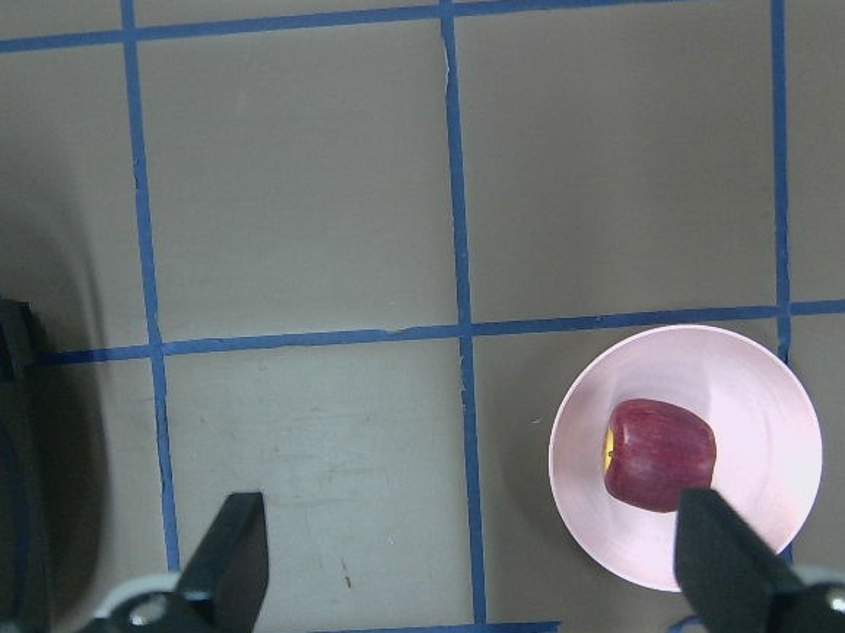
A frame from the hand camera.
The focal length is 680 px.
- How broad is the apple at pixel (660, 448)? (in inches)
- Something like 2.7 in.
